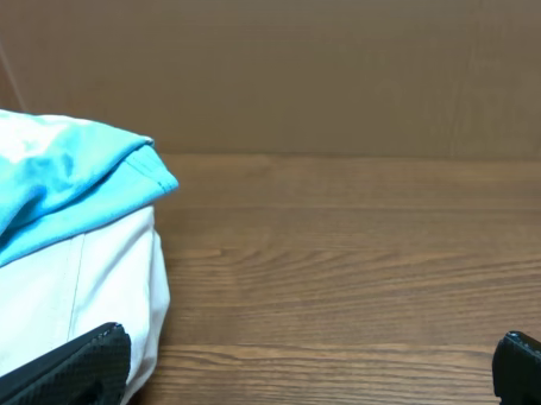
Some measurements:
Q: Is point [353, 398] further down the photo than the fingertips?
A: Yes.
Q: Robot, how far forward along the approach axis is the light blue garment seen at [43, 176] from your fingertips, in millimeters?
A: Looks like 177 mm.
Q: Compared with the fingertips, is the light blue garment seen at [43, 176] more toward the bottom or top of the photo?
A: The light blue garment seen at [43, 176] is nearer the top of the photo than the fingertips.
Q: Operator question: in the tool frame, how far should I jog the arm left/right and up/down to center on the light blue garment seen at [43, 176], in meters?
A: Go 0.188 m left and 0.024 m down.
